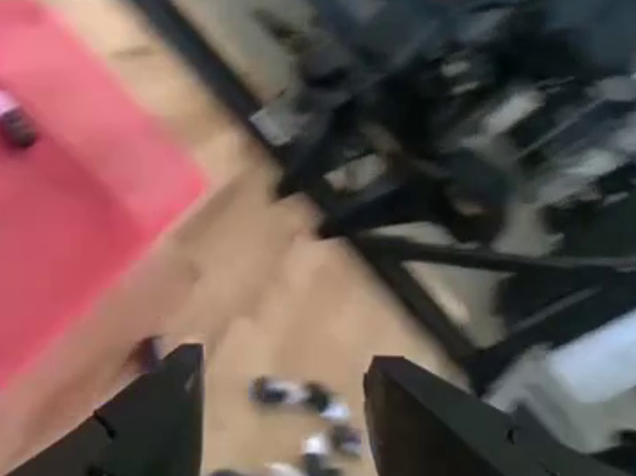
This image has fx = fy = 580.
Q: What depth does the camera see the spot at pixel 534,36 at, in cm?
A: 32.7 cm
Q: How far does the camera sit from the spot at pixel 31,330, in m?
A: 0.289 m
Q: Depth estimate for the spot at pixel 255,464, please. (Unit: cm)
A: 36.2 cm
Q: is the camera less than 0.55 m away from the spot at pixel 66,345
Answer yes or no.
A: yes
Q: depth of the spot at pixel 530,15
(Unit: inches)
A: 12.5 in
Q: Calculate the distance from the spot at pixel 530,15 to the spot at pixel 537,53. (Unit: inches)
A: 1.0 in
